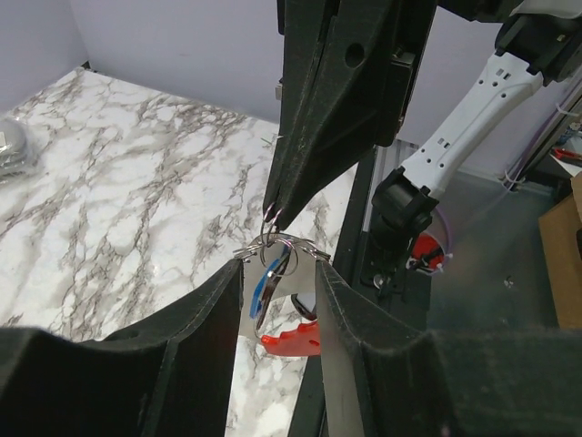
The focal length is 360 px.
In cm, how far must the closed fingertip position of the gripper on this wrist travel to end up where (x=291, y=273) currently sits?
3.3

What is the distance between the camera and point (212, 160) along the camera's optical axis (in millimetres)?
702

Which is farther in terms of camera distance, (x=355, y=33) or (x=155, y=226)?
(x=155, y=226)

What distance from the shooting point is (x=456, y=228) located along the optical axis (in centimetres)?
67.0

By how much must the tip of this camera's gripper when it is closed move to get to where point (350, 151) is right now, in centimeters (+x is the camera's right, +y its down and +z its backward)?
(3.7, -5.7, -4.2)

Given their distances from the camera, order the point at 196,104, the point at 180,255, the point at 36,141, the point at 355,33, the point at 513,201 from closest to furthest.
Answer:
the point at 355,33, the point at 180,255, the point at 36,141, the point at 513,201, the point at 196,104

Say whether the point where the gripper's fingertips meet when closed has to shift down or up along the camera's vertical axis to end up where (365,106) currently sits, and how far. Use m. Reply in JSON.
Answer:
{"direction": "up", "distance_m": 0.078}

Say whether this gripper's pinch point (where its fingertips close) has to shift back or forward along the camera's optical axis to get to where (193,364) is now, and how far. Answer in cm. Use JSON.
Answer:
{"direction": "back", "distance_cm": 7.5}

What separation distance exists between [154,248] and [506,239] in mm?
629

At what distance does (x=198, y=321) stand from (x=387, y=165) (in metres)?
0.736

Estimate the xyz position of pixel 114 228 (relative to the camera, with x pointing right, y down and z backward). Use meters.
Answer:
(-0.288, 0.010, -0.569)

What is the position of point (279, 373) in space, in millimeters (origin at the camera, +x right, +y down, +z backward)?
(-18, 196, -462)

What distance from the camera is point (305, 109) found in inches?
6.20

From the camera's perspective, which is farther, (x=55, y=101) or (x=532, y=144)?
(x=55, y=101)

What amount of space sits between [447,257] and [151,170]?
1.831ft

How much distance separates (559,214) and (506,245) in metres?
0.104

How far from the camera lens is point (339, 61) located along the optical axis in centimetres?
14.9

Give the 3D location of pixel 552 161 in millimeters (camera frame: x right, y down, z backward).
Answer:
(588, -139, -800)

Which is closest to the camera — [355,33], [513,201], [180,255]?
[355,33]

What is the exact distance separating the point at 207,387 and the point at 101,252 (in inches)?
20.77

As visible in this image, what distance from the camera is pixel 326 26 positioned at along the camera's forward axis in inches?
5.92

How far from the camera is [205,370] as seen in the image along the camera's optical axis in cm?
8.4

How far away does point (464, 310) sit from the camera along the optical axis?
558mm

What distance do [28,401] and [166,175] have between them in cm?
67.0

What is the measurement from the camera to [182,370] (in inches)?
2.64

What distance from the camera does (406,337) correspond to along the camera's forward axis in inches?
2.78

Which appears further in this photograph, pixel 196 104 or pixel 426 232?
pixel 196 104
